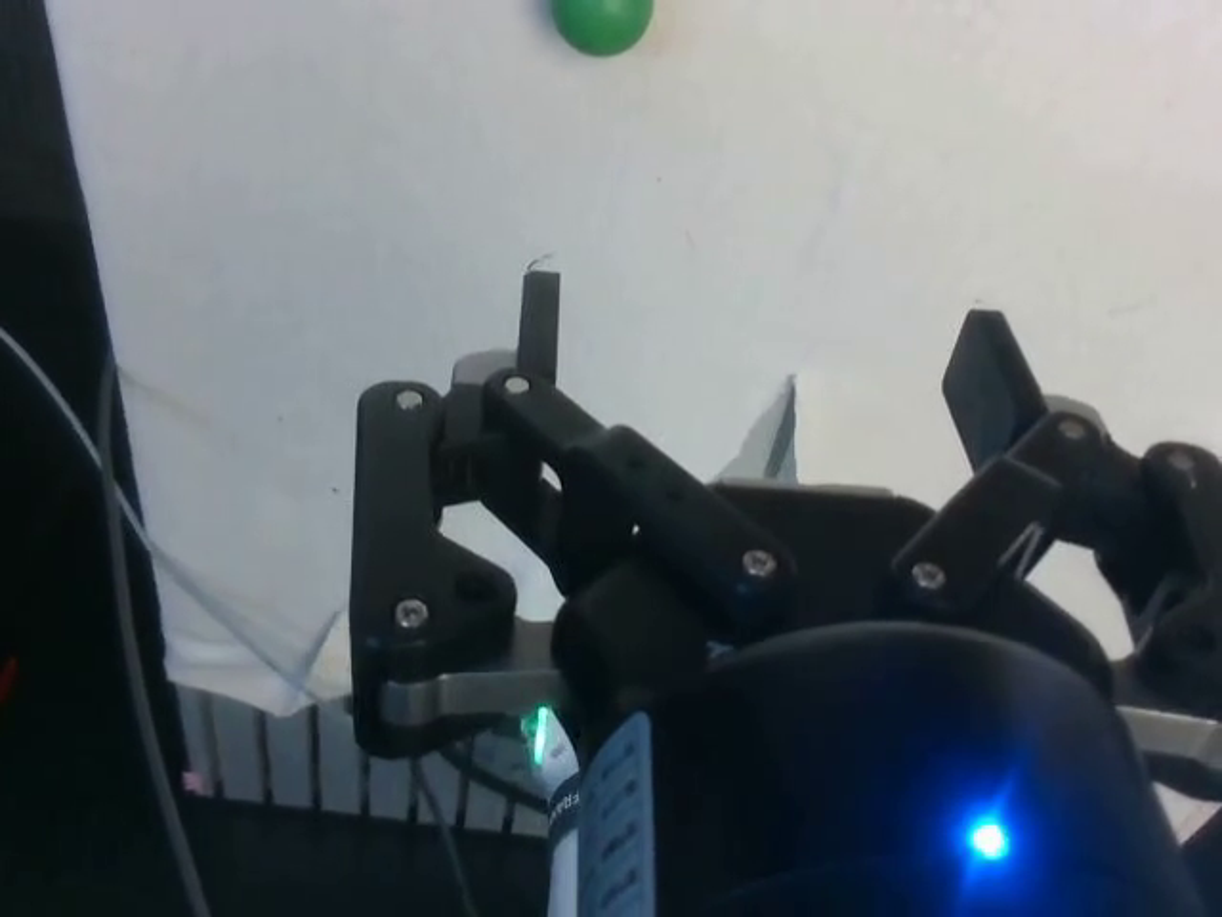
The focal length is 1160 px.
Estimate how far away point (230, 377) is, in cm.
65.2
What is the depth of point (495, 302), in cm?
60.6
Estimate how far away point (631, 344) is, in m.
0.620
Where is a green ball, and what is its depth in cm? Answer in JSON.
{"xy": [600, 27], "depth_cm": 46.6}
